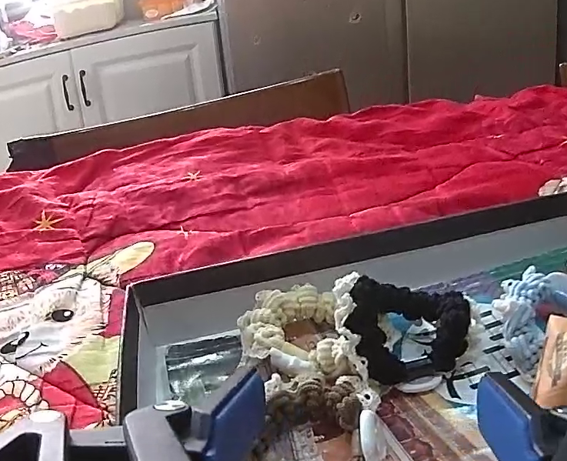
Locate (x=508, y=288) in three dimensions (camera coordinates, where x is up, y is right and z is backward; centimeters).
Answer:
(-2.8, 10.5, -25.5)

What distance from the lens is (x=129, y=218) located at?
0.44m

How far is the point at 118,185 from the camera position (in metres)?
0.50

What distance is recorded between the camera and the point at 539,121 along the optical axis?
534 millimetres

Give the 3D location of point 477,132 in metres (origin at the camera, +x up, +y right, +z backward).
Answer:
(0.096, 0.185, -0.524)

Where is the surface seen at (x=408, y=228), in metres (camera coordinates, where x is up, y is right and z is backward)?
(0.001, 0.066, -0.301)

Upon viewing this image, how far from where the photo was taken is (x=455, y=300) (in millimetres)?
246

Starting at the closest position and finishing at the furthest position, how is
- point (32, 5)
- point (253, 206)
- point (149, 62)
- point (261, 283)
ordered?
point (261, 283), point (253, 206), point (149, 62), point (32, 5)

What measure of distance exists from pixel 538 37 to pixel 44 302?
1.48 metres

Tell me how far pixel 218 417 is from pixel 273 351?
13.0 cm

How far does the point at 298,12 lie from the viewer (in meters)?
1.31

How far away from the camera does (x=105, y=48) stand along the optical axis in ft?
5.30

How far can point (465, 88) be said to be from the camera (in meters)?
1.44

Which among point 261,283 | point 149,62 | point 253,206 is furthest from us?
point 149,62

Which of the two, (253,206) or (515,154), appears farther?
(515,154)

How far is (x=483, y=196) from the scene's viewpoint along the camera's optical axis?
39.4cm

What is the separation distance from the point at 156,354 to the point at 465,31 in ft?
4.45

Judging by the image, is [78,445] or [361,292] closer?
[78,445]

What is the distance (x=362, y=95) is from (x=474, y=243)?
1.17m

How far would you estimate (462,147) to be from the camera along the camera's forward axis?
494mm

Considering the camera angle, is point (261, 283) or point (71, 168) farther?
point (71, 168)

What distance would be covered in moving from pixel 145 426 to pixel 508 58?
1553 mm

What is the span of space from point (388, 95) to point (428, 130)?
3.071 ft
